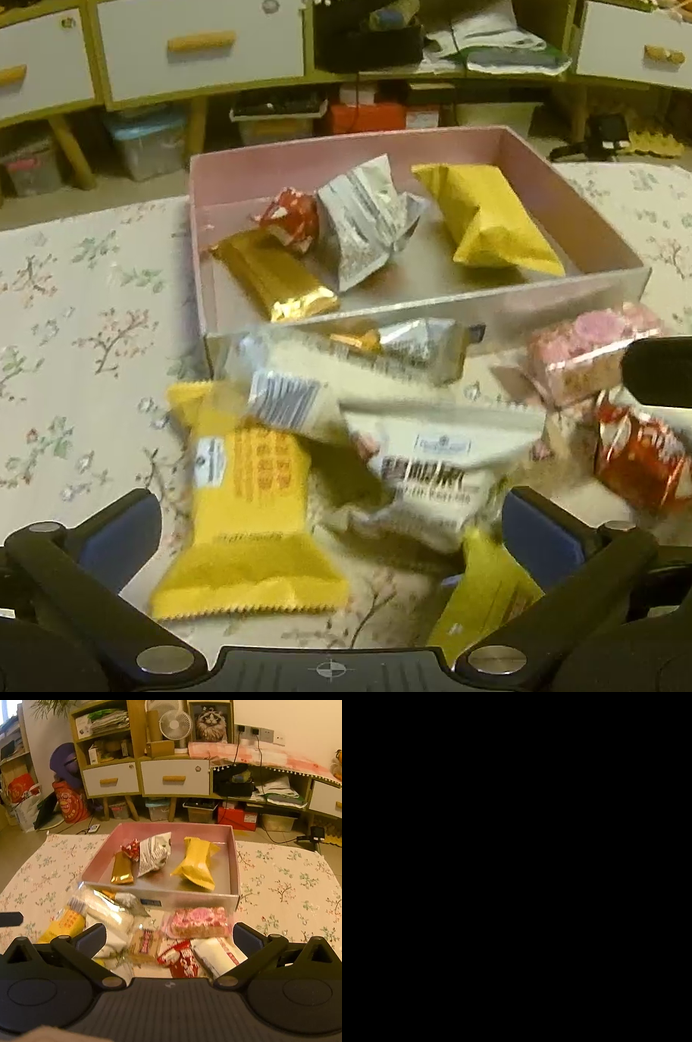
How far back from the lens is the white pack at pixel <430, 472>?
It's about 20.0 cm away.
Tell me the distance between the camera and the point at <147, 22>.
Estimated at 84.4 cm.
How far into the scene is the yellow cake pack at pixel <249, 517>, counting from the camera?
20.1 cm from the camera.
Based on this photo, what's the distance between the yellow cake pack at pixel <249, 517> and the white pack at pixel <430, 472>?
Approximately 6.9 cm.
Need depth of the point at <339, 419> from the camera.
Approximately 23.0 cm.
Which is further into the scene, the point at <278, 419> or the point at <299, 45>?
Farther: the point at <299, 45>
